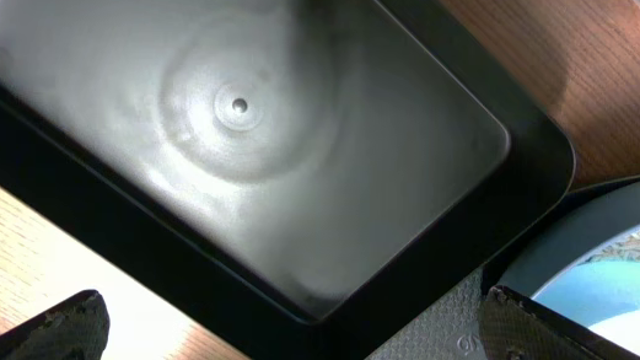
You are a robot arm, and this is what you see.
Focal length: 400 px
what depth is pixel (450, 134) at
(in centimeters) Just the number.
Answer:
21.5
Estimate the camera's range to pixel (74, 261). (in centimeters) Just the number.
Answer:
24.4
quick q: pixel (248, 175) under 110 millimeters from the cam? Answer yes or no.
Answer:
no
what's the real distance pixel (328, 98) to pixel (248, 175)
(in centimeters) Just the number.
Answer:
6.1
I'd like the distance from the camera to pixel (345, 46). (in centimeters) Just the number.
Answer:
19.9
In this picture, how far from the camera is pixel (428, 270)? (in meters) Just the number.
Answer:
0.220
